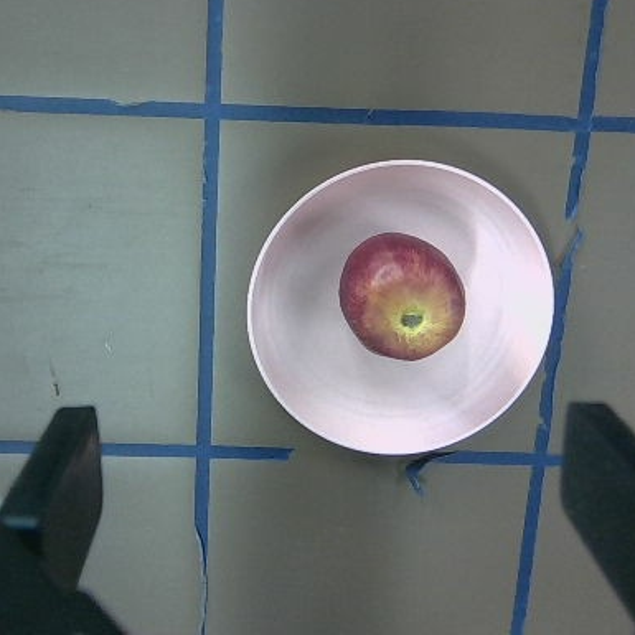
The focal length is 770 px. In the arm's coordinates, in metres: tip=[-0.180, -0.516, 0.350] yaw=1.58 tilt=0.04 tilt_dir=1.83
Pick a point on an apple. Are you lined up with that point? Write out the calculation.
Apple: at (401, 296)
Going straight down, the gripper lands at: (283, 192)
Error right in the image ≈ 0.064 m
Error up in the image ≈ -0.051 m
Image right, in the arm's axes = (cos(yaw), sin(yaw)) = (cos(1.58), sin(1.58)) = (-0.009, 1.000)
Image up, in the arm's axes = (-sin(yaw), cos(yaw)) = (-1.000, -0.009)
Move = error right × image right + error up × image up = 0.064 × (-0.009, 1.000) + (-0.051) × (-1.000, -0.009) = (0.050, 0.064) m
Goal = tip + move = (-0.180, -0.516) + (0.050, 0.064) = (-0.130, -0.452) m
Distance to move = √(0.050² + 0.064²) = 0.081 m
Lined up (within 0.02 m)? 0.081 ≥ 0.02, so no
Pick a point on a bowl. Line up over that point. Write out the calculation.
Bowl: at (368, 403)
Going straight down, the gripper lands at: (283, 192)
Error right in the image ≈ 0.055 m
Error up in the image ≈ -0.145 m
Image right, in the arm's axes = (cos(yaw), sin(yaw)) = (cos(1.58), sin(1.58)) = (-0.009, 1.000)
Image up, in the arm's axes = (-sin(yaw), cos(yaw)) = (-1.000, -0.009)
Move = error right × image right + error up × image up = 0.055 × (-0.009, 1.000) + (-0.145) × (-1.000, -0.009) = (0.145, 0.056) m
Goal = tip + move = (-0.180, -0.516) + (0.145, 0.056) = (-0.035, -0.460) m
Distance to move = √(0.145² + 0.056²) = 0.155 m
Lined up before the move (within 0.02 m)? 0.155 ≥ 0.02, so no
